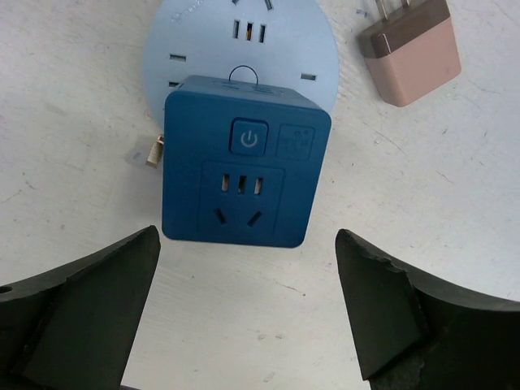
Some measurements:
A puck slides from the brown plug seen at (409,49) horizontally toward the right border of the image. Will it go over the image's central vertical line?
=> no
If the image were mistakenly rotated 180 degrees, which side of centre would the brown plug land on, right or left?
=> left
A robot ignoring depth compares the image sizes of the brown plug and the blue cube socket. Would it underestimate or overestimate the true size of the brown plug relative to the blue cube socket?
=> underestimate
